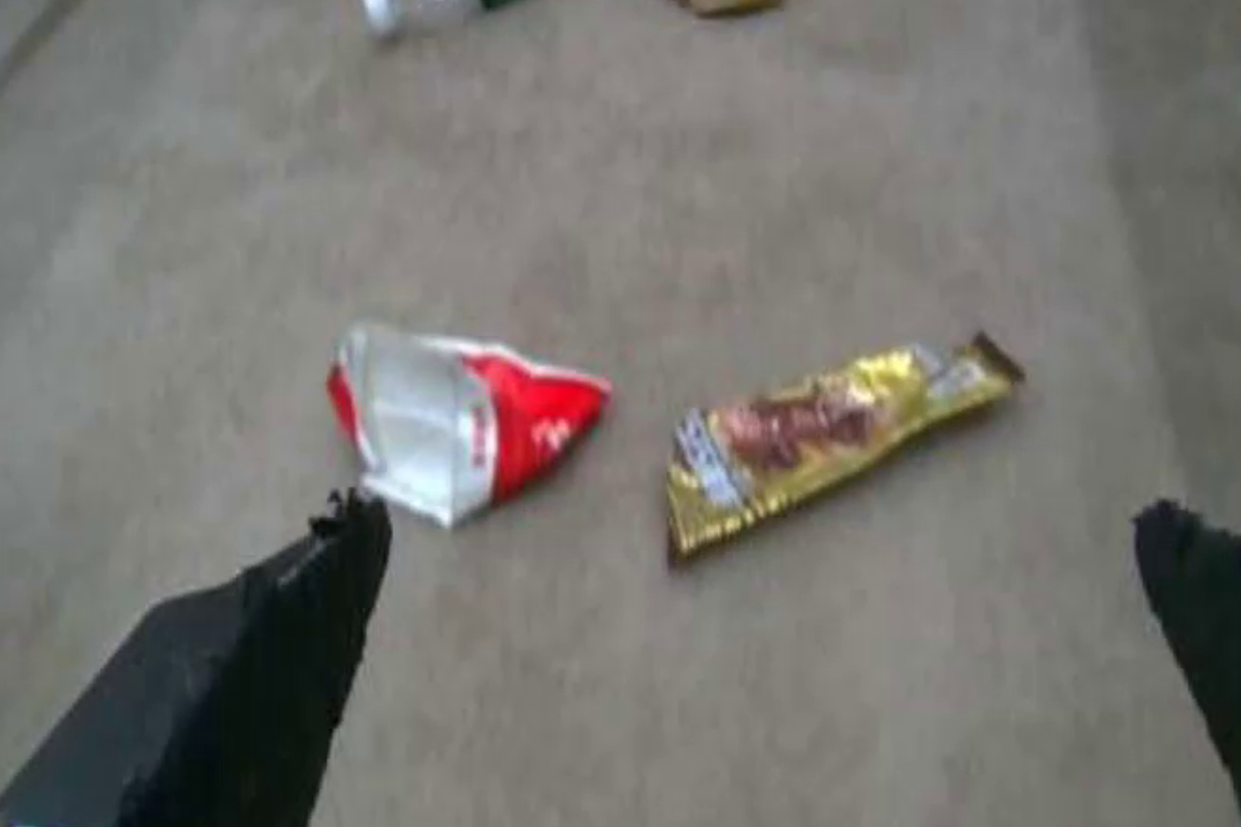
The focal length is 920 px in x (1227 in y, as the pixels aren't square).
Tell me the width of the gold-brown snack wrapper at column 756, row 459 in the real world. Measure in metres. ~0.062 metres
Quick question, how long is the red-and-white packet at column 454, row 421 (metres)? ~0.141 metres
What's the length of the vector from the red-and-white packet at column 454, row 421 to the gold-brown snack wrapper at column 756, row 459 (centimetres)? ~16.6 centimetres
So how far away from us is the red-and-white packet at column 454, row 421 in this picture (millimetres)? ~504 millimetres
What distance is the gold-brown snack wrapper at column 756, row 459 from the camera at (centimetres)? ~49.6 centimetres
